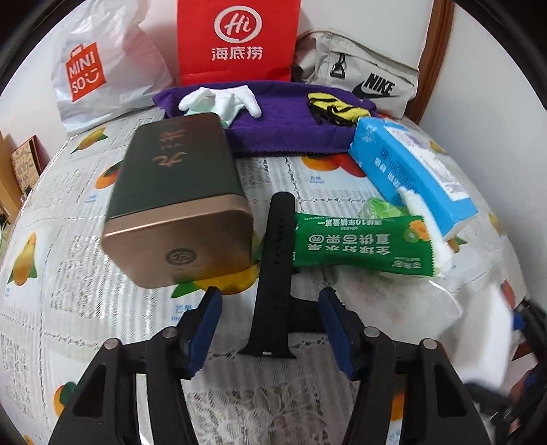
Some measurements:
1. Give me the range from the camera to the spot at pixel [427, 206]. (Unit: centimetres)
Its depth is about 14.7cm.
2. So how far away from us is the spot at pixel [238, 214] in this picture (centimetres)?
It's 9.5cm away.
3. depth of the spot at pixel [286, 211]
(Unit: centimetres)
16.6cm.
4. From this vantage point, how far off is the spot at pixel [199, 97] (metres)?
Somewhere near 0.231m.
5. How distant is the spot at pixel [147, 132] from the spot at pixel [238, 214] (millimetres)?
~110mm
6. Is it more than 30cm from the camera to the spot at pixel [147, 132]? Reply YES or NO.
NO
